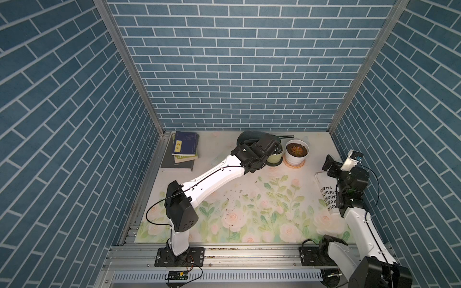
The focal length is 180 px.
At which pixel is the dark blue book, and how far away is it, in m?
(181, 138), 1.087 m
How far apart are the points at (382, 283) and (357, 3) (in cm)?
97.9
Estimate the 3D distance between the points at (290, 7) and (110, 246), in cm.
127.5
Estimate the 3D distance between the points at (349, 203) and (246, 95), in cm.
74.6
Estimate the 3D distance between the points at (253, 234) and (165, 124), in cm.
90.2
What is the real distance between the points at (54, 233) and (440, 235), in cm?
123.6
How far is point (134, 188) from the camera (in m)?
0.956
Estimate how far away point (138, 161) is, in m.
0.991
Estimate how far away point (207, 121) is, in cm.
121.1
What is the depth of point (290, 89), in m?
1.024
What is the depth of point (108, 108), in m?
0.756
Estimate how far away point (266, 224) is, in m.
0.841
